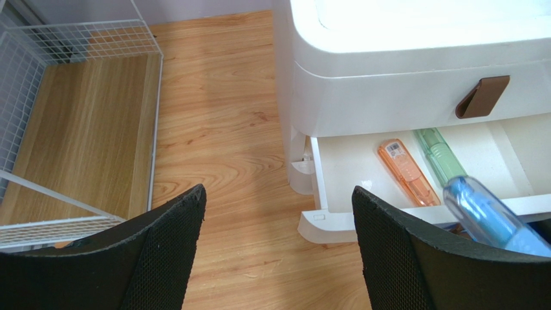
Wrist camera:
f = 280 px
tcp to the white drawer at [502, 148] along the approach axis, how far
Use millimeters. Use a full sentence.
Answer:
Measured along the approach axis, the fingertips are short of the white drawer at [502, 148] by 125 mm.
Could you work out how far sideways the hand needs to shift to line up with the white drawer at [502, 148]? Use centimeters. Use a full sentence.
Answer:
Measured sideways from the fingers, the position of the white drawer at [502, 148] is 24.6 cm to the right.
